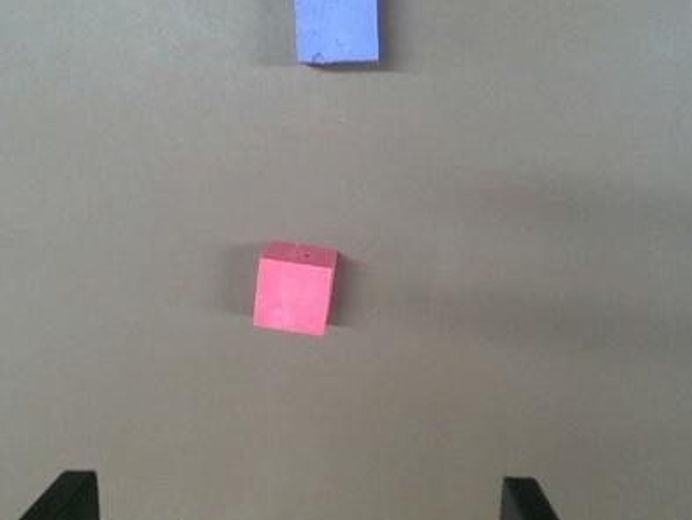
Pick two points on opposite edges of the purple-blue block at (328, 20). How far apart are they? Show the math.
True size: about 6.0 cm
Edges: (297, 22), (378, 19)
Apparent size = sqrt((378 - 297)^2 + (22 - 19)^2) = 81 px
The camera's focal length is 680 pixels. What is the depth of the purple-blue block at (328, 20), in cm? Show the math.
Distance from the camera = focal length * true size / apparent size = 680 * 6.0 / 81 = 50.4 cm
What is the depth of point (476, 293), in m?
0.61
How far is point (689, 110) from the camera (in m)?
0.56
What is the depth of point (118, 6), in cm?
56.6
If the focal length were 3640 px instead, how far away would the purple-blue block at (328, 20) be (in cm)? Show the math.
Distance from the camera = focal length * true size / apparent size = 3640 * 6.0 / 81 = 269.6 cm
